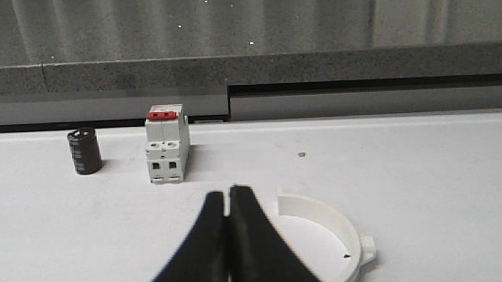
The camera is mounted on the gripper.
Quick question, how long is the small black cylinder @ column 83, row 142? A rough figure will do. Spell it out.
=> five centimetres
Tell me the distance from the viewpoint to the small black cylinder @ column 83, row 142. A rough figure will do. Spell it out.
=> forty-nine centimetres
